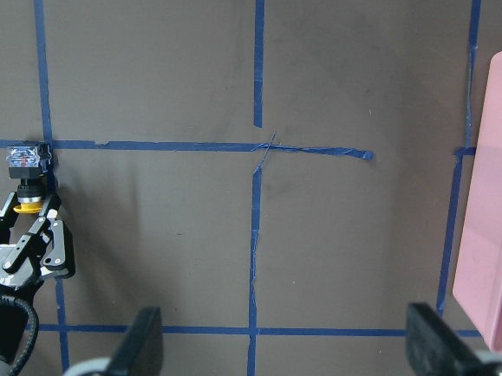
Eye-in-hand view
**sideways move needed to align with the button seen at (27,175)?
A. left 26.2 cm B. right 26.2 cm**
A.

